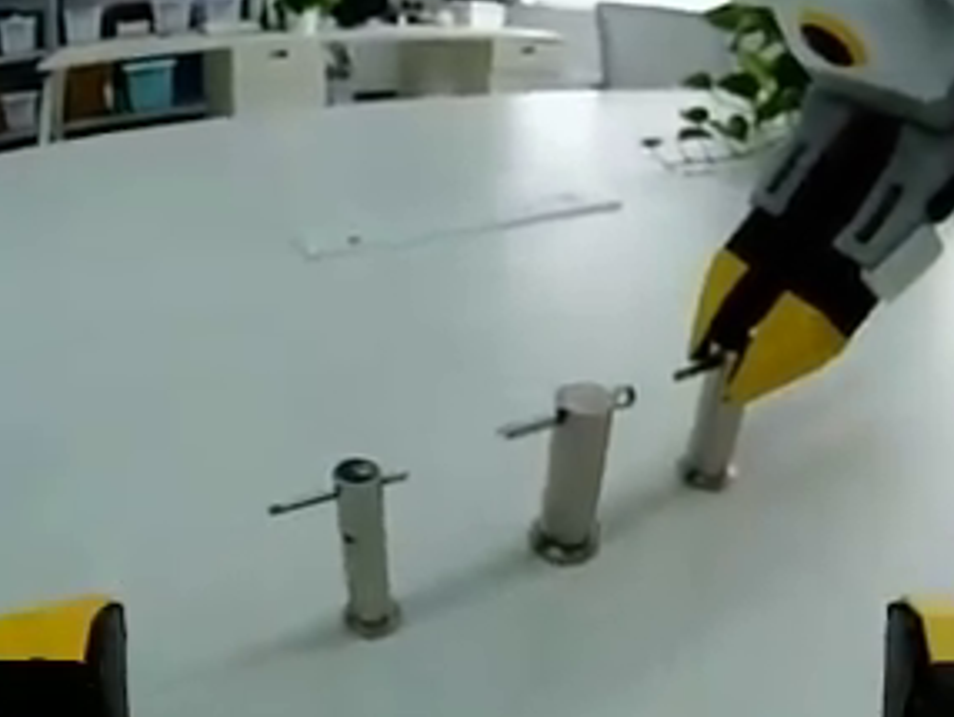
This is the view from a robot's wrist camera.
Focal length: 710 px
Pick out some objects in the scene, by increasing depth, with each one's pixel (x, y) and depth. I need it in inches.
- white desk: [248, 71]; 104.3 in
- white storage bin: [81, 21]; 159.9 in
- blue storage bin: [148, 85]; 164.5 in

